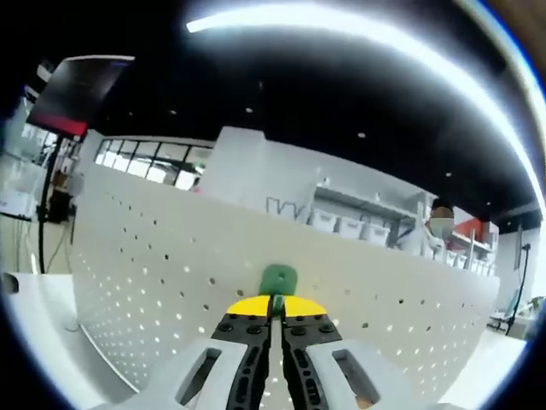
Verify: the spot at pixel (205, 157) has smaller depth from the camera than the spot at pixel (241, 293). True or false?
false
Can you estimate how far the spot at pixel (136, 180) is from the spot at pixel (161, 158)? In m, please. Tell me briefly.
The distance is about 4.50 meters.
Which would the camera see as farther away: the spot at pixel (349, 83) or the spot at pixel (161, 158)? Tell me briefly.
It would be the spot at pixel (161, 158).
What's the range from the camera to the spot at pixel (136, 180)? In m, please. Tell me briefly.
Looks like 0.16 meters.
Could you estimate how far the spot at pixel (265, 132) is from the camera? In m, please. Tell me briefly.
Somewhere near 2.78 meters.
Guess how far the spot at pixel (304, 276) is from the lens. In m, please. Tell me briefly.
Depth: 0.12 meters.
